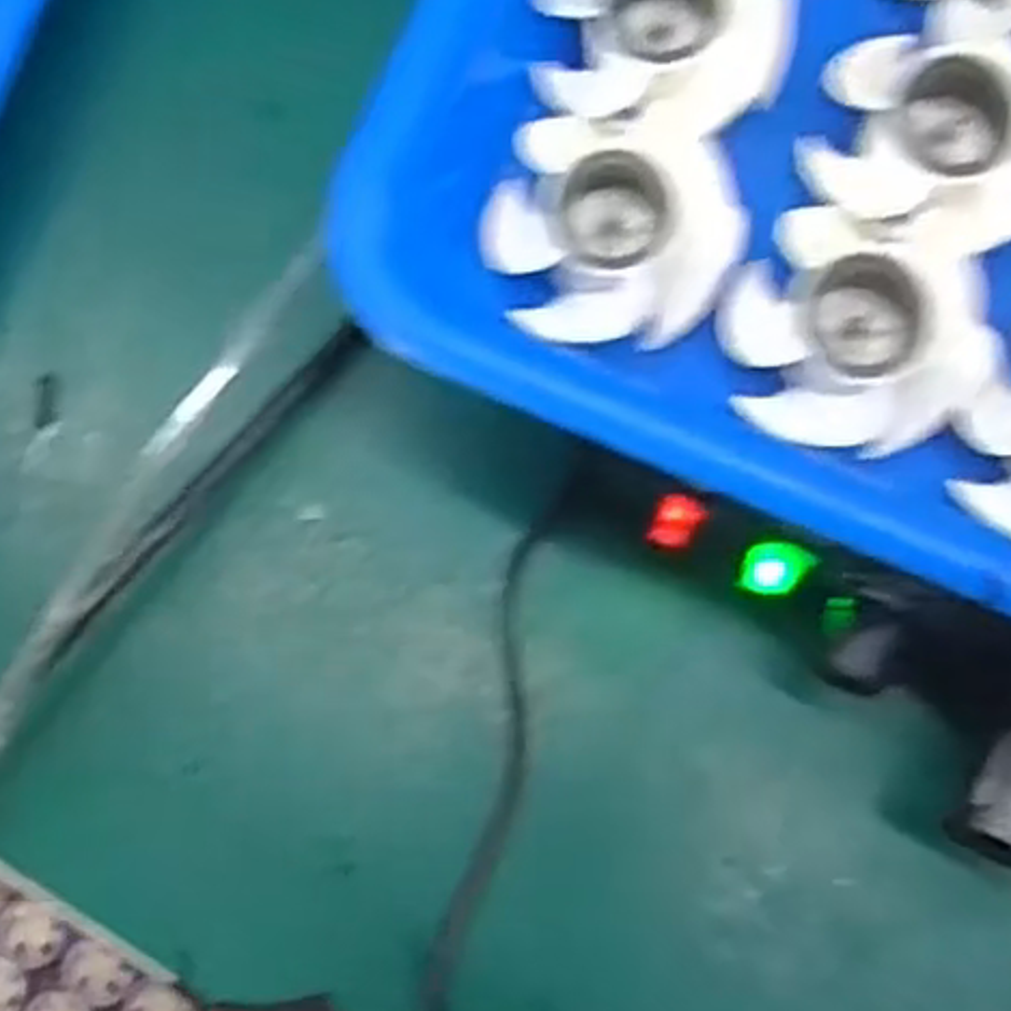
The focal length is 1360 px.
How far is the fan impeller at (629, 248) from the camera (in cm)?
25.6
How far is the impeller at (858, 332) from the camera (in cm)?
24.8
